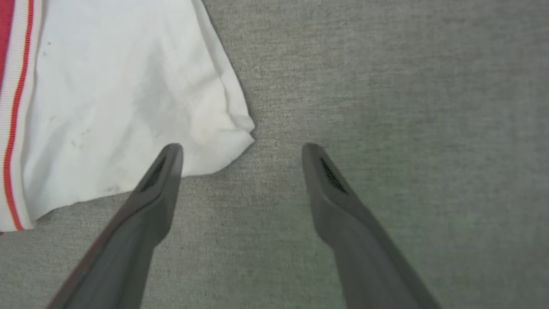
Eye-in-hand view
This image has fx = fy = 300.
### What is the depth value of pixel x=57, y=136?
approximately 12.8 cm

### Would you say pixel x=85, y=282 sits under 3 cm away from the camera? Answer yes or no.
no

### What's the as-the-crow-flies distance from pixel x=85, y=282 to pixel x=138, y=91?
approximately 8.2 cm

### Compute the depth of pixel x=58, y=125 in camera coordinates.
approximately 12.8 cm

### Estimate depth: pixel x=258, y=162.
approximately 12.6 cm

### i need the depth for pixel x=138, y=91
approximately 11.9 cm

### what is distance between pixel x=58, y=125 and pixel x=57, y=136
approximately 0.5 cm

